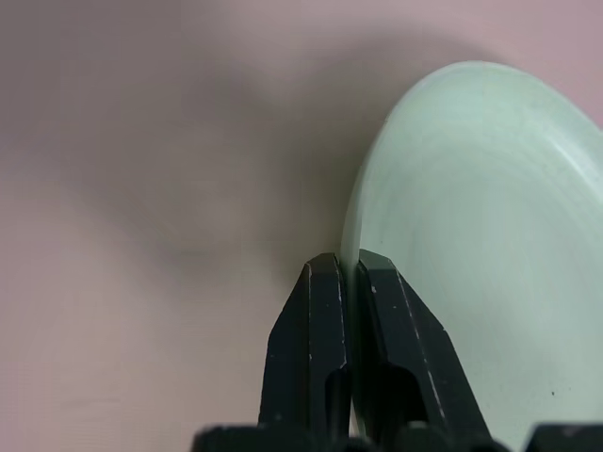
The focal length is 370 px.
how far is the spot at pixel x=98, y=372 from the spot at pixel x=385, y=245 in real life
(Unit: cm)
approx. 9.6 cm
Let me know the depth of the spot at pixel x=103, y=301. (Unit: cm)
approx. 11.0 cm
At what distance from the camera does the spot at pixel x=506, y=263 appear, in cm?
approx. 15.0 cm
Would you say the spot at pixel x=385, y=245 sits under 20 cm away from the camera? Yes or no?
yes
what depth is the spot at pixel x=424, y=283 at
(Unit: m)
approx. 0.126 m
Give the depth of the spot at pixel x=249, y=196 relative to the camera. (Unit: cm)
approx. 13.0 cm
